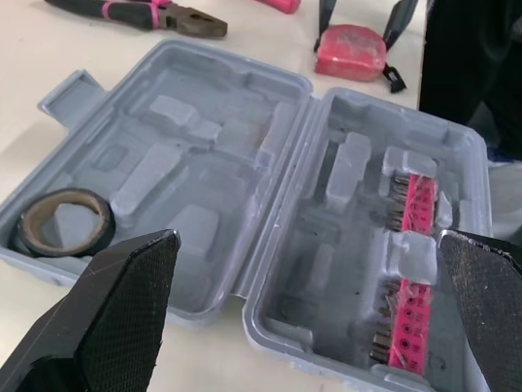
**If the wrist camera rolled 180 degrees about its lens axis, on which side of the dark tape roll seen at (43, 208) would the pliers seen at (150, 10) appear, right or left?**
left

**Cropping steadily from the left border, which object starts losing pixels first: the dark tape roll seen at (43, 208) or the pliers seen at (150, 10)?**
the dark tape roll

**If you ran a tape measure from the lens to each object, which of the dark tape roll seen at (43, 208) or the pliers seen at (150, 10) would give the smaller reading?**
the dark tape roll

